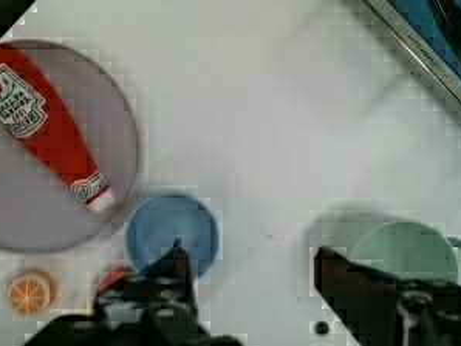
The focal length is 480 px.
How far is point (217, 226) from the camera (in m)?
0.549
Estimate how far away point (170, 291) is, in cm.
12.3
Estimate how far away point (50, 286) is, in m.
0.543
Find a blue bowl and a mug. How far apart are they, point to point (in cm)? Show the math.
Blue bowl: pixel (172, 232), depth ≈ 55.2 cm
Mug: pixel (404, 251), depth ≈ 55.8 cm
Difference in the image plane ≈ 27.1 cm
Depth difference = 55.8 - 55.2 = 0.6 cm
Distance = √(difference in the image plane² + depth difference²) = √(27.1² + 0.6²) = 27.1 cm
